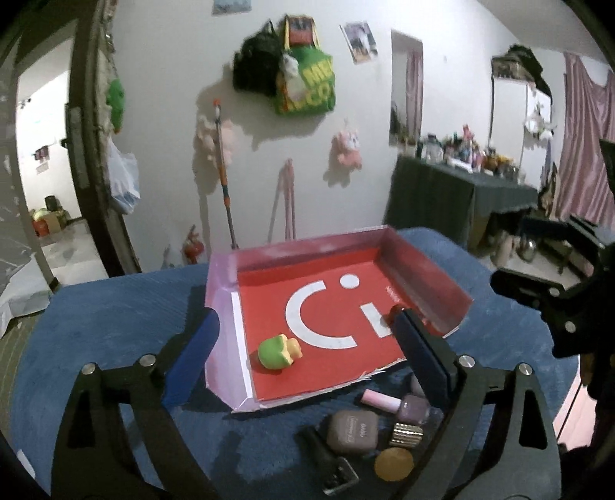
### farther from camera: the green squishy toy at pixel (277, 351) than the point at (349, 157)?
No

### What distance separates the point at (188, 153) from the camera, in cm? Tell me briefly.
The point at (188, 153) is at a depth of 111.7 cm.

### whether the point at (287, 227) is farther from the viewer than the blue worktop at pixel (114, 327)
Yes

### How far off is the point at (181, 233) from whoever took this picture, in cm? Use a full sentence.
The camera is separated from the point at (181, 233) by 132.0 cm.

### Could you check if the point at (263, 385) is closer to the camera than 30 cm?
Yes

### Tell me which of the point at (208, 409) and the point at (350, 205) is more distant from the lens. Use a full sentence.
Of the two, the point at (208, 409) and the point at (350, 205), the farther is the point at (350, 205).

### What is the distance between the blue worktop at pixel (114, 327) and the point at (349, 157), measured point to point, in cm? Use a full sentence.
As the crow flies, the blue worktop at pixel (114, 327) to the point at (349, 157) is 135.1 cm.

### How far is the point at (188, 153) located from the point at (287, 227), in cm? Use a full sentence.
From the point at (188, 153) to the point at (287, 227) it is 76.5 cm.

